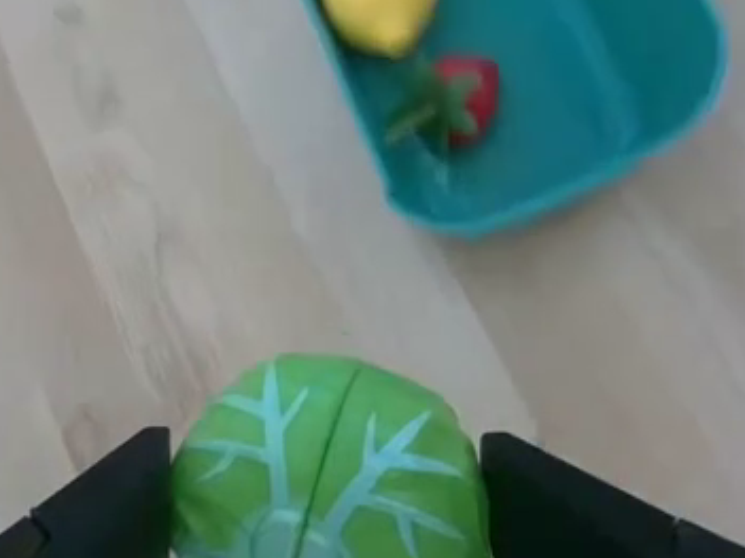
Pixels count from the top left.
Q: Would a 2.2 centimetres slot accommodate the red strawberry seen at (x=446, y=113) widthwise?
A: No.
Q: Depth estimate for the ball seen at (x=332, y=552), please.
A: Approx. 9.0 centimetres.
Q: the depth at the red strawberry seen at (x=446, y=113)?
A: Approx. 24.8 centimetres.
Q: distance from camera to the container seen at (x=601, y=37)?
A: Approx. 25.0 centimetres.
